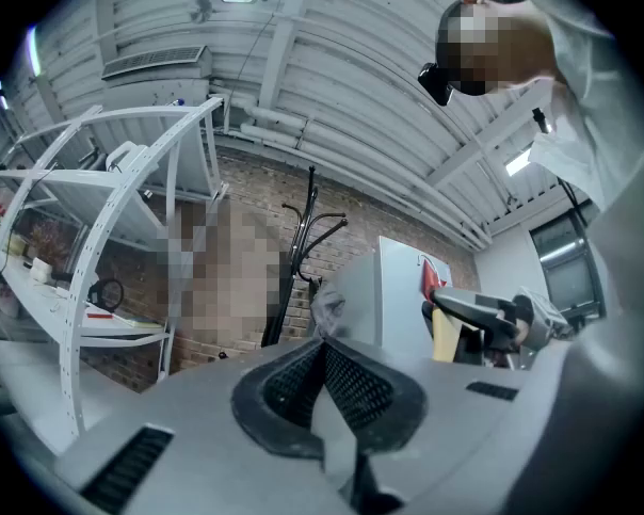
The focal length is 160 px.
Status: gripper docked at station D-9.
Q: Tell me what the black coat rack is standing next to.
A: The black coat rack is standing next to the brick wall.
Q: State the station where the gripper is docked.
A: The gripper is docked at station D-9.
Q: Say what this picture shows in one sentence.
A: A fisheye view of a room with a brick wall, white metal shelving, a black coat rack and a grey surface in the foreground, with a person partly visible on the right.
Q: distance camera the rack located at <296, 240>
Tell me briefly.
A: Roughly 57.5cm.
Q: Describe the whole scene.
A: A wide-angle camera looks across a room with a brick wall and a white beamed ceiling with pipes running along it. White metal shelves holding various items stand on the left, and a dark coat rack is near the middle. A person in light clothing leans in on the right, and parts of the image are pixelated.
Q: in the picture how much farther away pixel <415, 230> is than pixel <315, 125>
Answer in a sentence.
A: It's 79.8cm farther away.
